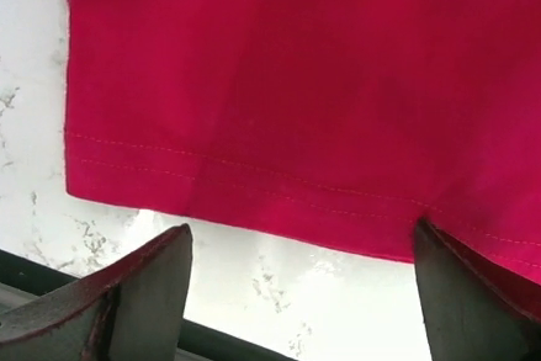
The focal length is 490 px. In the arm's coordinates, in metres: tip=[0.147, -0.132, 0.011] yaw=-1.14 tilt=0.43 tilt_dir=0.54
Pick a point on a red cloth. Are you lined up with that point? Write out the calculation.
Red cloth: at (327, 63)
Going straight down, the gripper lands at: (300, 227)
Error right in the image ~ 0.008 m
Error up in the image ~ 0.053 m
Image right, in the arm's axes = (cos(yaw), sin(yaw)) = (cos(-1.14), sin(-1.14)) = (0.418, -0.909)
Image up, in the arm's axes = (-sin(yaw), cos(yaw)) = (0.909, 0.418)
Move = error right * image right + error up * image up = 0.008 * (0.418, -0.909) + 0.053 * (0.909, 0.418) = (0.052, 0.015) m
New position = tip + move = (0.147, -0.132) + (0.052, 0.015) = (0.199, -0.117) m
Distance to move = sqrt(0.052**2 + 0.015**2) = 0.054 m
Lined up (within 0.02 m)? 0.054 >= 0.02, so no
